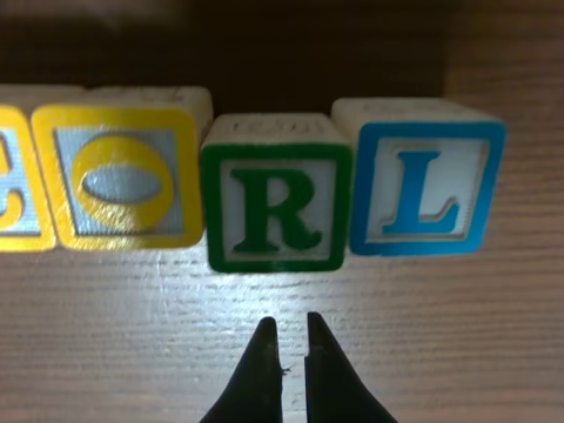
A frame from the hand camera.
Q1. which one is more distant the spot at pixel x=532, y=27 or the spot at pixel x=11, y=351
[1] the spot at pixel x=532, y=27 [2] the spot at pixel x=11, y=351
A1. 2

Q2. which one is more distant the spot at pixel x=525, y=60 or the spot at pixel x=183, y=364
[1] the spot at pixel x=183, y=364 [2] the spot at pixel x=525, y=60
A2. 1

Q3. which one is more distant the spot at pixel x=362, y=128 or the spot at pixel x=1, y=264
[1] the spot at pixel x=362, y=128 [2] the spot at pixel x=1, y=264
A3. 2

Q4. what depth is the spot at pixel x=192, y=27 at
[1] 15 centimeters [2] 9 centimeters
A4. 2

Q5. Give the 3D distance separating the spot at pixel x=532, y=27 and the spot at pixel x=362, y=128.
[1] 3 centimeters [2] 6 centimeters
A5. 2

Q6. I'd like to know the distance between the spot at pixel x=11, y=351 and the spot at pixel x=192, y=27.
[1] 6 centimeters [2] 26 centimeters [3] 12 centimeters
A6. 3

Q7. Estimate how far the spot at pixel x=1, y=264 lies from the spot at pixel x=525, y=60 in the physical scene.
[1] 16 centimeters [2] 9 centimeters [3] 5 centimeters [4] 3 centimeters
A7. 1

